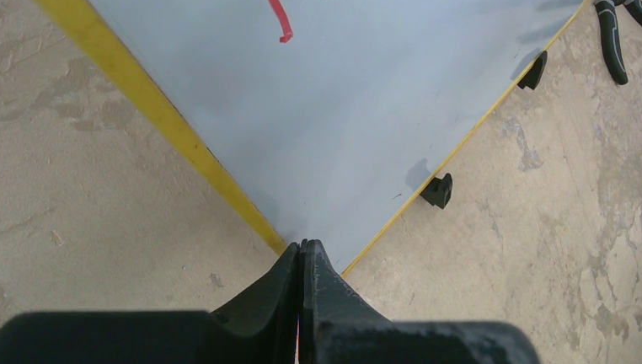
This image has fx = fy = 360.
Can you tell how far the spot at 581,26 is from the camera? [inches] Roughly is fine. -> about 16 inches
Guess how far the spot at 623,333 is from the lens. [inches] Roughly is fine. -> about 14 inches
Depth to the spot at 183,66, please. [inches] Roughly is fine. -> about 3 inches
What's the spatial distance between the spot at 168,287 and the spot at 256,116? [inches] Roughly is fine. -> about 7 inches
